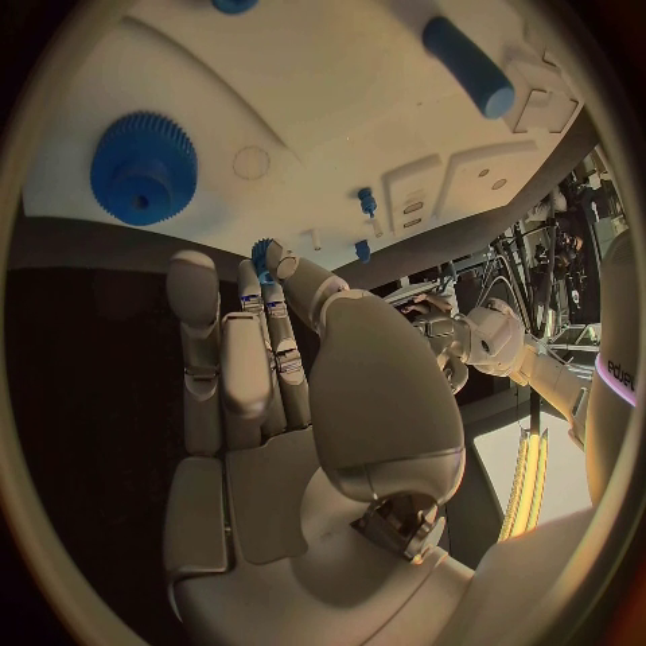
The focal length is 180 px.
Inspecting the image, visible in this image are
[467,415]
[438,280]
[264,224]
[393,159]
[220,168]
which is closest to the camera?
[220,168]

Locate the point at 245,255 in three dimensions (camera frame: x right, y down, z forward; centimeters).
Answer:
(-8.1, -6.1, 19.0)

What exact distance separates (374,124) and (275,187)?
7.6 centimetres

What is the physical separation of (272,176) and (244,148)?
0.095 feet

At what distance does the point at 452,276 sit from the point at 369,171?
1324mm

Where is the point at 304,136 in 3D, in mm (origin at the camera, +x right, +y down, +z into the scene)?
(-7, -81, 79)

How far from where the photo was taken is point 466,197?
0.15 m

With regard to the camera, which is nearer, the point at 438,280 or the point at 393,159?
the point at 393,159

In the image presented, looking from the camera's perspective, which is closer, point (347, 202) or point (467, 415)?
point (347, 202)

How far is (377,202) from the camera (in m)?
0.16

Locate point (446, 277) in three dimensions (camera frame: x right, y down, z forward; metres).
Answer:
(1.010, -0.283, 1.200)

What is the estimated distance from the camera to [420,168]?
0.11m

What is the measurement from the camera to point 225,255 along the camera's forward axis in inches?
7.04

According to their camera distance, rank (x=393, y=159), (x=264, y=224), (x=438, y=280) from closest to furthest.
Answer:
1. (x=393, y=159)
2. (x=264, y=224)
3. (x=438, y=280)

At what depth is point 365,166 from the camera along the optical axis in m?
0.12

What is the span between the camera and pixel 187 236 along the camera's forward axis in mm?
125

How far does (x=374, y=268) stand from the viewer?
41.0cm

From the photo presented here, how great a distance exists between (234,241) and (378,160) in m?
0.14

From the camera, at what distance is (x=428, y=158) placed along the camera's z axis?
0.11 metres

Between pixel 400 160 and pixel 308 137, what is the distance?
79 millimetres

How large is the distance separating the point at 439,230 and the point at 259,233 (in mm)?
296

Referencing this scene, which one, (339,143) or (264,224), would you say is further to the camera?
(264,224)

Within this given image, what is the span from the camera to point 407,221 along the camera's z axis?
7.73 inches
